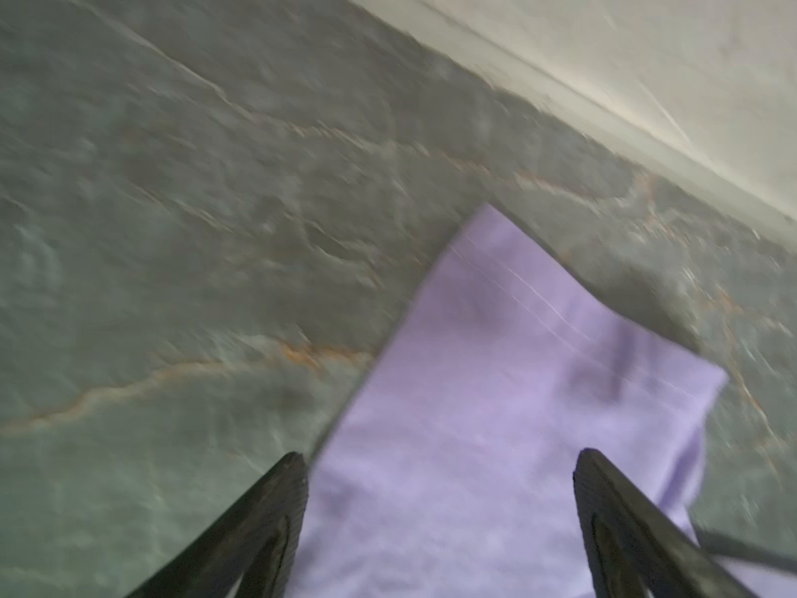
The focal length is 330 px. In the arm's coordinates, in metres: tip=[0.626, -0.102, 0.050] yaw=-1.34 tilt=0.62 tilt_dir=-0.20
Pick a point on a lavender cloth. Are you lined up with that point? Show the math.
Lavender cloth: pixel (514, 376)
Where the gripper would land if lowered vertically: (416, 443)
Error right in the image: about 0.040 m
Error up in the image: about 0.020 m
Image right, in the arm's axes = (cos(yaw), sin(yaw)) = (cos(-1.34), sin(-1.34)) = (0.229, -0.973)
Image up, in the arm's axes = (-sin(yaw), cos(yaw)) = (0.973, 0.229)
Move = error right * image right + error up * image up = 0.040 * (0.229, -0.973) + 0.020 * (0.973, 0.229) = (0.029, -0.034) m
Goal = tip + move = (0.626, -0.102) + (0.029, -0.034) = (0.655, -0.136) m
Length of the move = sqrt(0.029^2 + (-0.034)^2) = 0.045 m
Lined up (within 0.02 m)? 0.045 >= 0.02, so no
